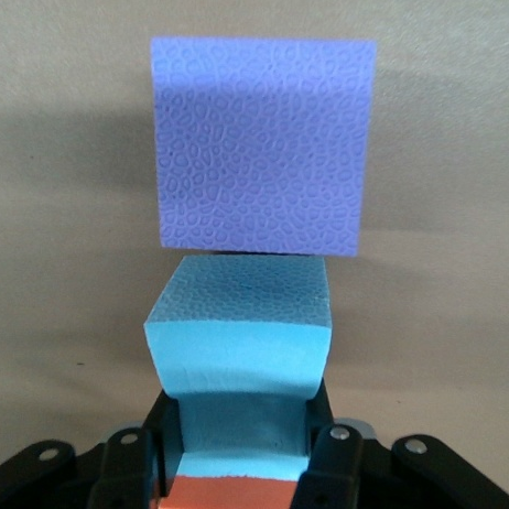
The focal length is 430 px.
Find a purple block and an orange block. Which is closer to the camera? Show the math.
Purple block: pixel (262, 118), depth ≈ 11.3 cm
Orange block: pixel (191, 493), depth ≈ 17.8 cm
Compare the depths: 11.3 < 17.8
Answer: purple block
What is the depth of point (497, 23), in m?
0.158
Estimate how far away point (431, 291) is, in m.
0.195
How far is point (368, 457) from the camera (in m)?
0.112
